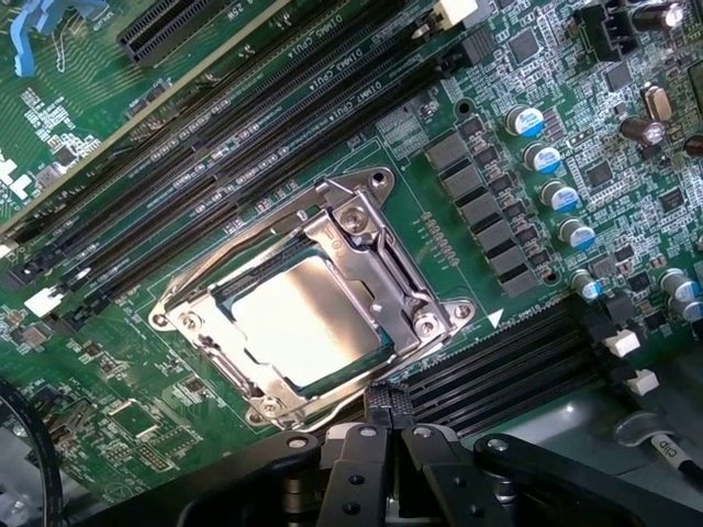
**Range to the surface at (43, 428) (mm)? Number only.**
156

**Range to the surface at (309, 314) (mm)? Number only.**
146

**Range to the surface at (547, 369) (mm)? Number only.**
159

**Range to the surface at (79, 508) (mm)? Number only.**
229

**Range to the surface at (489, 396) (mm)? Number only.**
165

**Range to the surface at (363, 365) (mm)? Number only.**
158

